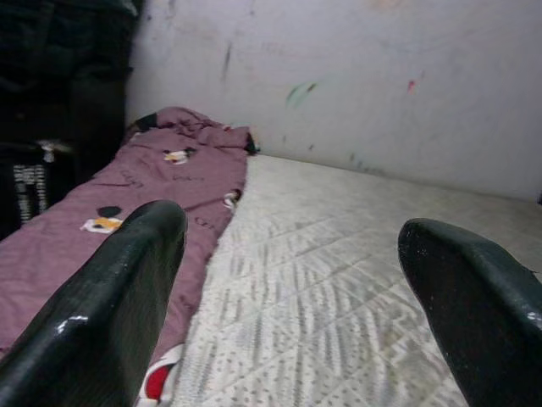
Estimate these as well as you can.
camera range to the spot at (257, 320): 621 mm
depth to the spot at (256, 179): 1216 mm
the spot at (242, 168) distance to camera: 1208 mm
